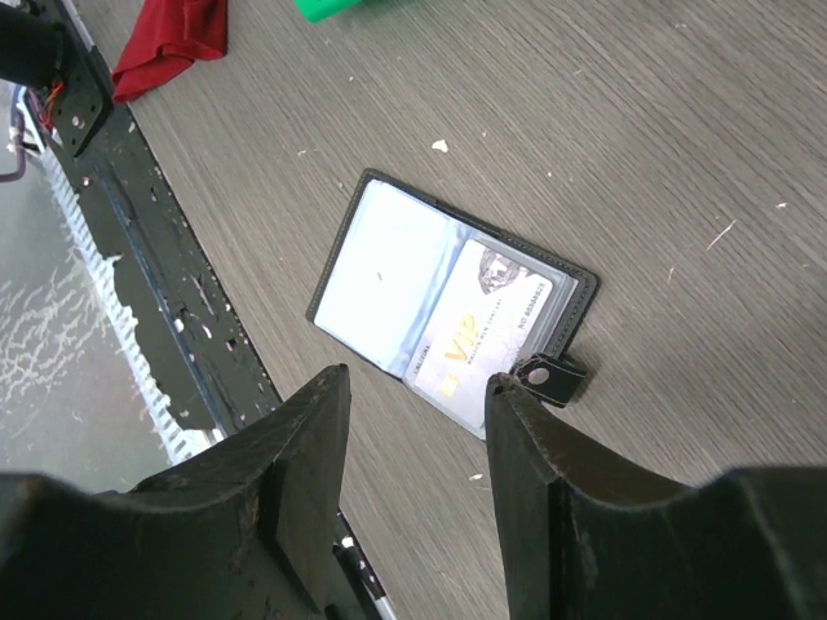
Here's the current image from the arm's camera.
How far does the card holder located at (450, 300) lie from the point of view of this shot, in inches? 11.8 in
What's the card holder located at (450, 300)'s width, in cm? 9.9 cm
